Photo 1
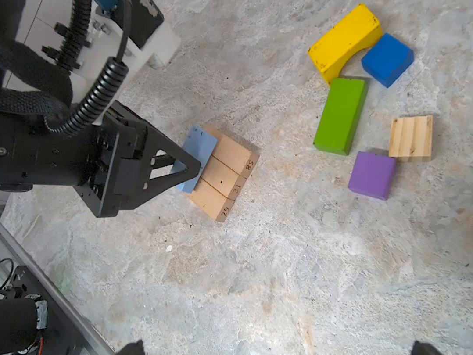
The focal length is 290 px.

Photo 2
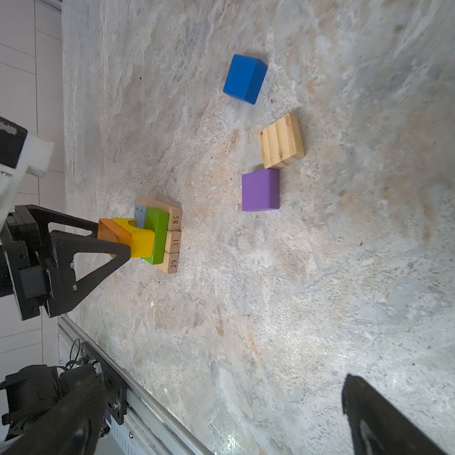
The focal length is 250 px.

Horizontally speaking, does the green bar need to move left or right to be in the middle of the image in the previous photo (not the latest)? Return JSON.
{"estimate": "left"}
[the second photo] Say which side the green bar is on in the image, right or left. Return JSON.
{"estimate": "left"}
